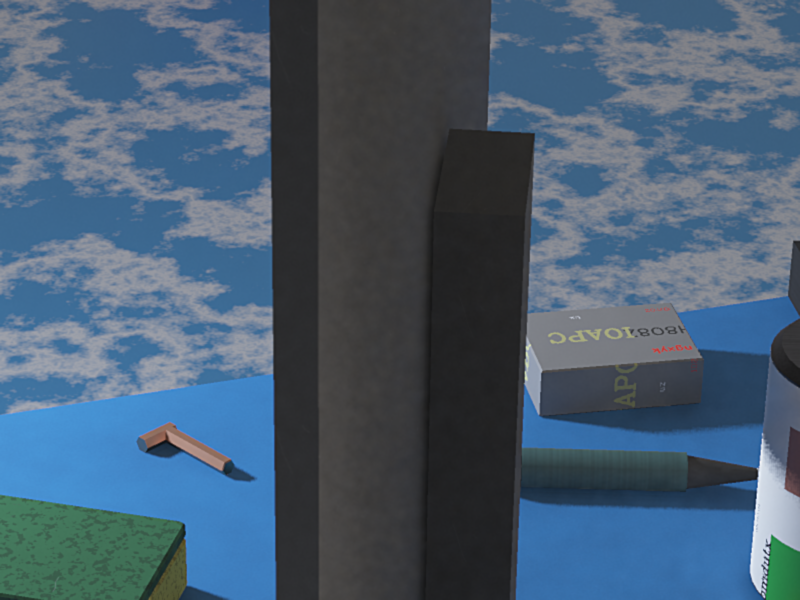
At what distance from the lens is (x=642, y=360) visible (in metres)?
1.16

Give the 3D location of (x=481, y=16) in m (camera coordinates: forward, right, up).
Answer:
(0.936, 0.029, 0.102)

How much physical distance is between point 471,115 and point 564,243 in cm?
180.8

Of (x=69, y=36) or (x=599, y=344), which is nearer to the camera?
(x=599, y=344)

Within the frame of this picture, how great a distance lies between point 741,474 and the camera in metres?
1.11

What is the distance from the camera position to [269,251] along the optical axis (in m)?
2.68

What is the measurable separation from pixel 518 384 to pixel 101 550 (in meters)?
0.32

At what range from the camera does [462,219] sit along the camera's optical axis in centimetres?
71.4

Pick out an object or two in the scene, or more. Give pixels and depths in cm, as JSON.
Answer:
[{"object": "marker", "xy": [626, 470], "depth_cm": 110.2}, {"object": "box", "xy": [611, 360], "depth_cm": 116.3}]

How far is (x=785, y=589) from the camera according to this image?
1.02m

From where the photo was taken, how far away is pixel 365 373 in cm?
54.7

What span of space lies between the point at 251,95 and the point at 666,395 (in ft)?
6.25

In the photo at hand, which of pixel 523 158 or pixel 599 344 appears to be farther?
pixel 599 344

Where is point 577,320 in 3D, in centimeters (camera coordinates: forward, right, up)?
(119.6, 8.1, -0.9)

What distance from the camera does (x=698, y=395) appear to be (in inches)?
46.25

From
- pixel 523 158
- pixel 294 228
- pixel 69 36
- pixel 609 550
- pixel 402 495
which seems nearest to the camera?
pixel 294 228

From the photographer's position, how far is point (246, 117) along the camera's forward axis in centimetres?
297.8

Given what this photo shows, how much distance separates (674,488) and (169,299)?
5.002 ft
